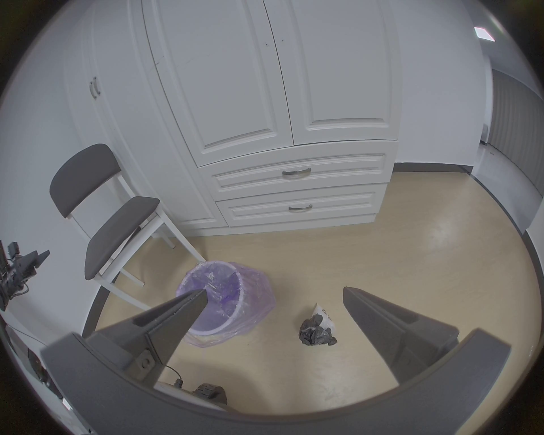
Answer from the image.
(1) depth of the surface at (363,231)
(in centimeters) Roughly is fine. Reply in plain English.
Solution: I'd say 68 centimeters.
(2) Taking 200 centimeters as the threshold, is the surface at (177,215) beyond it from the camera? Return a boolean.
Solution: False
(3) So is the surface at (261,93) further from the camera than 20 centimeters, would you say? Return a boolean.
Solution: True
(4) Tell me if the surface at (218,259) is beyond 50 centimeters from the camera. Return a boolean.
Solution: True
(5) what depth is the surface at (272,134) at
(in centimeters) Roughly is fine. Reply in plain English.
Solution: Around 45 centimeters.
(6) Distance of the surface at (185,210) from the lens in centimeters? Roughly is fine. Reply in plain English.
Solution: It's about 74 centimeters away.
